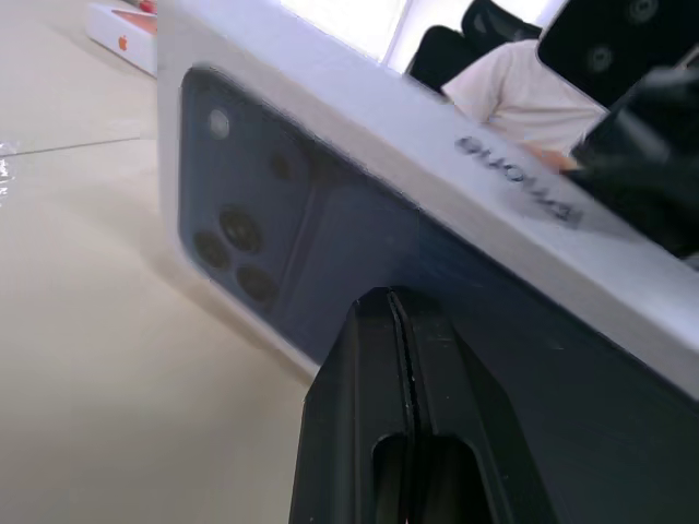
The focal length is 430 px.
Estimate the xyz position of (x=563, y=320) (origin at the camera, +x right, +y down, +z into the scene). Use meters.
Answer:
(0.041, 0.011, 0.082)

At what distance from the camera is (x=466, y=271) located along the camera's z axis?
8.6cm

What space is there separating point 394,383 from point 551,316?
1.52 inches

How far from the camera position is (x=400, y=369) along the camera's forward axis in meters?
0.065

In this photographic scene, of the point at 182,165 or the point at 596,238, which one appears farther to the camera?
the point at 182,165

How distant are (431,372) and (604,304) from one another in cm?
3.7

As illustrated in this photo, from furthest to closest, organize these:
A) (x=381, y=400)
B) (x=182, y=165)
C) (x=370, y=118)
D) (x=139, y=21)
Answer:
1. (x=139, y=21)
2. (x=182, y=165)
3. (x=370, y=118)
4. (x=381, y=400)

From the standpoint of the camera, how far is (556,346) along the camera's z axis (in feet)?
0.276

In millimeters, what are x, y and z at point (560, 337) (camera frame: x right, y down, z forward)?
(41, 15, 83)

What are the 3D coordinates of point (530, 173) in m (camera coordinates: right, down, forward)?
(0.038, -0.019, 0.090)

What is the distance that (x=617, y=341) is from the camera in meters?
0.078

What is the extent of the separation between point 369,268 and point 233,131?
4.7 cm

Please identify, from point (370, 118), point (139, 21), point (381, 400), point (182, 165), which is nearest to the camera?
point (381, 400)

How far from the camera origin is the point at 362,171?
8.8 cm

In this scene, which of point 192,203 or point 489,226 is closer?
point 489,226

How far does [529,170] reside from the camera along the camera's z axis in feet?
0.296

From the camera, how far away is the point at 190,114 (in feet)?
0.358

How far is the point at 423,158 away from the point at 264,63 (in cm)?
3.9

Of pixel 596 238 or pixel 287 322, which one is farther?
pixel 287 322

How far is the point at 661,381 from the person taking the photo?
0.252 ft

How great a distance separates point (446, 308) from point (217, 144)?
6.9 cm

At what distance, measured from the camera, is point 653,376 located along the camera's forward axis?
0.254ft
